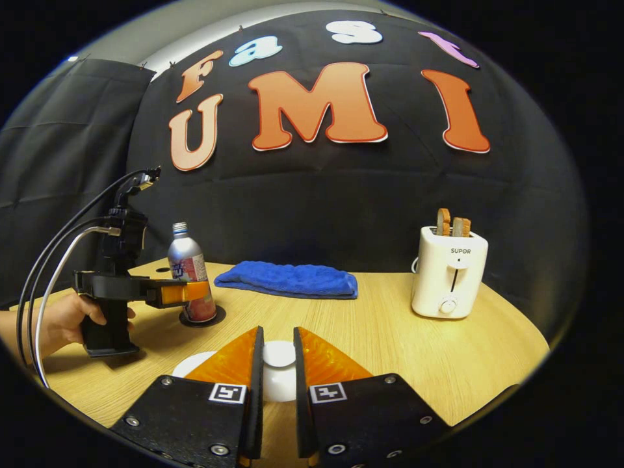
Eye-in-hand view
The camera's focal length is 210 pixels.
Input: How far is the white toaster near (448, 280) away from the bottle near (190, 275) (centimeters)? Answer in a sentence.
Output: It comes to 41.6 centimeters.
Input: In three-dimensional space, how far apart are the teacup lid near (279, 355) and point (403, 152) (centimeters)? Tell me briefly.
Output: 52.1 centimeters
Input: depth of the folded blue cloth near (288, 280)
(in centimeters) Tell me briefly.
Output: 48.6 centimeters.
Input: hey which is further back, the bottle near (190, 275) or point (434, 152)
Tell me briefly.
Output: Probably point (434, 152).
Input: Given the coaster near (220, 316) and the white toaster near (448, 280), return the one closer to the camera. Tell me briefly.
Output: Going with the white toaster.
